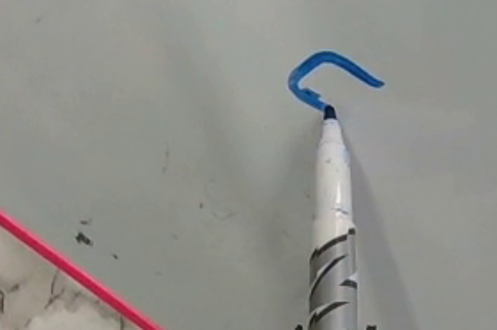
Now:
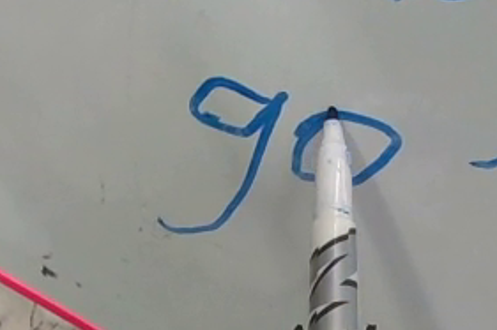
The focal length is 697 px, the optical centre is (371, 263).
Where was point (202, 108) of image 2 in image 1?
[302, 83]
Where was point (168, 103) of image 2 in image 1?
[264, 73]
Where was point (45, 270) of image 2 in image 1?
[79, 237]
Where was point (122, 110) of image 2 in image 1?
[211, 76]
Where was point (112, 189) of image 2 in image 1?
[180, 160]
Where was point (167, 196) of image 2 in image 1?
[241, 174]
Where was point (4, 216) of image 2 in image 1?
[49, 175]
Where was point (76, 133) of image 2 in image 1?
[152, 95]
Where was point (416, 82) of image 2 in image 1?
out of view
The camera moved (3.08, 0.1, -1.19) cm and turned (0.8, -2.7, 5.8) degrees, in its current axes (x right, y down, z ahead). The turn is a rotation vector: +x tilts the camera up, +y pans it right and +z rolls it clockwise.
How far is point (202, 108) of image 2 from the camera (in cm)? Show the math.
In image 1: (302, 83)
Lens distortion: small
With the camera's turn undone = (302, 83) rotated by (-0.8, 2.7, -5.8) degrees = (318, 100)
Disparity in x = 318 - 202 = 116 px
Pixels from centre = 318 - 371 = -53 px
Depth = (focal length * move right - pixels from centre * move ahead) / disparity = (697 * 3.08 - (-53) * (-1.19)) / 116 = (2146.76 - 63.07) / 116 = 2083.69 / 116 = 18.0 cm
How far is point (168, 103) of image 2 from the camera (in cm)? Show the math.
In image 1: (264, 73)
Lens distortion: small
With the camera's turn undone = (264, 73) rotated by (-0.8, 2.7, -5.8) degrees = (280, 95)
Disparity in x = 280 - 168 = 112 px
Pixels from centre = 280 - 371 = -91 px
Depth = (focal length * move right - pixels from centre * move ahead) / disparity = (697 * 3.08 - (-91) * (-1.19)) / 112 = (2146.76 - 108.29) / 112 = 2038.47 / 112 = 18.2 cm
